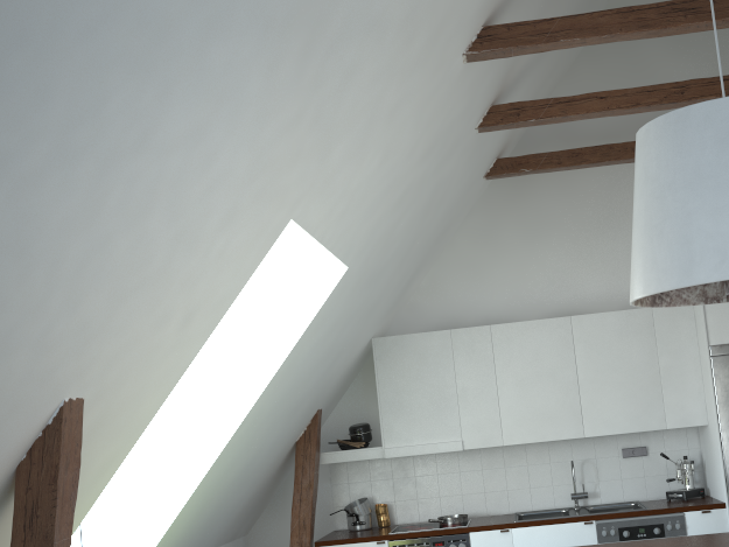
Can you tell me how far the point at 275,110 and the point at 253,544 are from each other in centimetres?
536

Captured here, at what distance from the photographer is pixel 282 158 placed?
3928 millimetres

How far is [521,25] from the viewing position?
17.2 feet

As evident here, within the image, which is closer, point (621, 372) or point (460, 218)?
point (621, 372)

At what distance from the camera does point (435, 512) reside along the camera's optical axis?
7999 mm

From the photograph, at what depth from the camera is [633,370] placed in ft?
24.5

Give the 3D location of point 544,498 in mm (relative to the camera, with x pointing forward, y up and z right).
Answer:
(7884, -1748, 1394)

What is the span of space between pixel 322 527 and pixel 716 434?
312 cm

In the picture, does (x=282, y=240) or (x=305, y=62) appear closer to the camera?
(x=305, y=62)

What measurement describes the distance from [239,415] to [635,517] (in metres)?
3.02

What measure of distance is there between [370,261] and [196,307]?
7.49ft

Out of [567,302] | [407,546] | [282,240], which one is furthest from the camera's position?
[567,302]

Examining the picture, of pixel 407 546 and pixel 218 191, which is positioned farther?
pixel 407 546

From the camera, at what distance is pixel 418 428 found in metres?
7.66

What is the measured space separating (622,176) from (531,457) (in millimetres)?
2334

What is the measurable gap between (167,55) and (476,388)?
525cm

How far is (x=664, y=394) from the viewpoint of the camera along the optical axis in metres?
7.41

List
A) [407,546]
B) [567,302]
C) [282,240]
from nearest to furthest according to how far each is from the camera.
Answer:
[282,240] → [407,546] → [567,302]

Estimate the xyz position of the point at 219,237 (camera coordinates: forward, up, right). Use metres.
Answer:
(3.85, 0.13, -0.53)

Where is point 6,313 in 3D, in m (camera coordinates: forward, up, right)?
(2.82, -0.11, -0.95)

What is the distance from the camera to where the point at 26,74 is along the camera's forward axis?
229 centimetres

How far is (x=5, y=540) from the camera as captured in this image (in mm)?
3770

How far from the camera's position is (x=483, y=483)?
7.97m
